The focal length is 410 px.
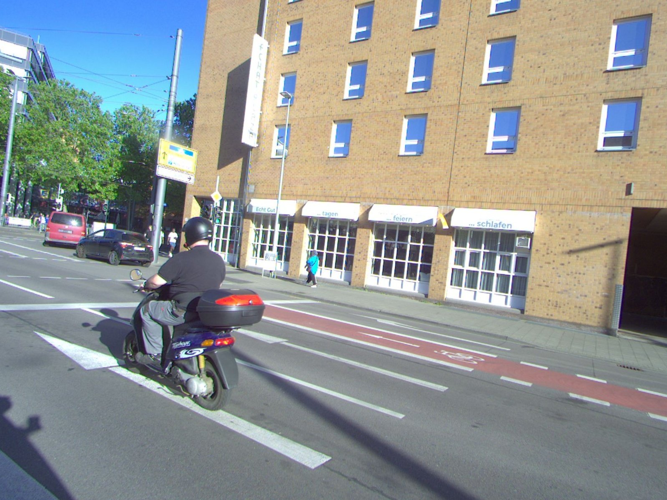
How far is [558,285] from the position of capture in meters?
14.7

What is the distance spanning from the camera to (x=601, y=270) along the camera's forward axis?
46.0 feet

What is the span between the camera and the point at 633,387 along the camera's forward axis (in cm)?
716

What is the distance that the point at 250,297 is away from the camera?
3.39 m

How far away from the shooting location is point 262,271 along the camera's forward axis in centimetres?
2272

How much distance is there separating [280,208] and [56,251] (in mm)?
11631

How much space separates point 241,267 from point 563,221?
14357 millimetres

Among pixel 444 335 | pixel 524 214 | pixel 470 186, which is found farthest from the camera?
pixel 470 186

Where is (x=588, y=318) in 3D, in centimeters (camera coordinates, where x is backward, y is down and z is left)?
(-1412, 232, -899)

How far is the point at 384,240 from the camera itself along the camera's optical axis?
21.9m

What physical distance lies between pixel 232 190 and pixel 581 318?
743 inches

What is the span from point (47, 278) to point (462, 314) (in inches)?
507

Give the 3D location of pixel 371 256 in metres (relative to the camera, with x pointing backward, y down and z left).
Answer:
(-19.30, 0.31, -1.78)

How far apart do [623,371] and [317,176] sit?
15.5 metres

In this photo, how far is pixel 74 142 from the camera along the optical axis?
6309 cm

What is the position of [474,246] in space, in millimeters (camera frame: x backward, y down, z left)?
(-16900, -135, -5878)

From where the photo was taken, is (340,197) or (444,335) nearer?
(444,335)

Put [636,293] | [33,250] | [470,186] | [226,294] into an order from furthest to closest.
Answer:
[636,293]
[33,250]
[470,186]
[226,294]

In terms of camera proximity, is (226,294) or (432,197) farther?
(432,197)

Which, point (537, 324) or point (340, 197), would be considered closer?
point (537, 324)

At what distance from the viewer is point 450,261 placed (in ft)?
56.0

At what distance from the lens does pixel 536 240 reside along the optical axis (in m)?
15.2

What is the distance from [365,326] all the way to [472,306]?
7.70 m
